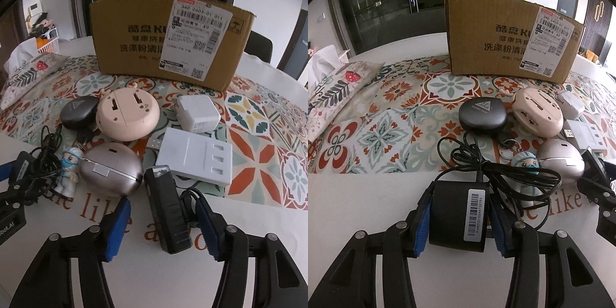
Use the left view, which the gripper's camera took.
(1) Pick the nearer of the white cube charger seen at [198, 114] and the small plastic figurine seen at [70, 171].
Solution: The small plastic figurine
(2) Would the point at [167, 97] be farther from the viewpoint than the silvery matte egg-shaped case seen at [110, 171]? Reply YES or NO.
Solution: YES
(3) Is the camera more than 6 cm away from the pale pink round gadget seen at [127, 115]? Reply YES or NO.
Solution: YES
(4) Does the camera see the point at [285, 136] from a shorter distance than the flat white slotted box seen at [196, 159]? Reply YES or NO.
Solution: NO
